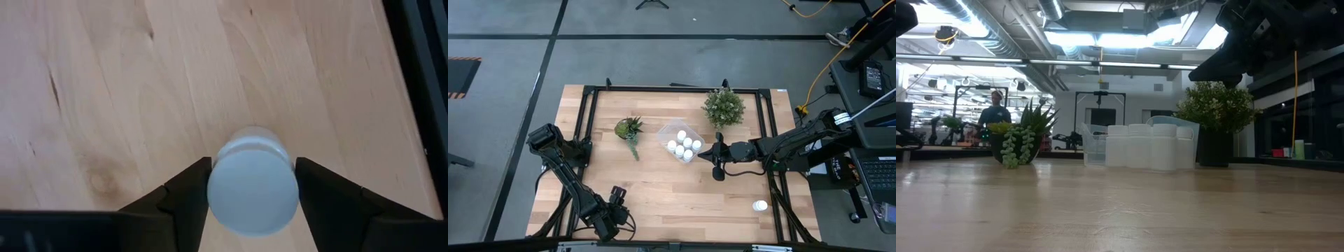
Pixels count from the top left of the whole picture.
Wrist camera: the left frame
[request] The white pill bottle located at <253, 189> is it farther from camera than the surface at <107, 38>? Reply YES or NO.
[reply] NO
[request] The surface at <281, 220> is it farther from camera than the surface at <196, 90>? Reply YES or NO.
[reply] NO
[request] The surface at <379, 238> is it farther from camera than the surface at <19, 77>? Reply YES or NO.
[reply] NO
[request] please estimate depth for the surface at <406, 152>
Give it in inches. Round it. Don't use digits.
[reply] six inches
[request] Does the surface at <152, 87> lie beyond 13 inches of the camera? Reply YES or NO.
[reply] NO
[request] Estimate, in the real 3D scene, the distance from the surface at <107, 38> to the surface at <379, 238>. Give it in inches. Round it. Don't use digits.
[reply] seven inches
